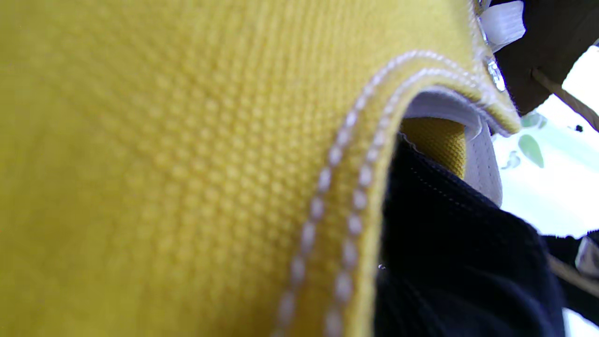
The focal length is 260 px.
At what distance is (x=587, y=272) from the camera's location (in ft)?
0.435

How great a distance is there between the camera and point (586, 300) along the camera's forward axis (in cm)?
12.3
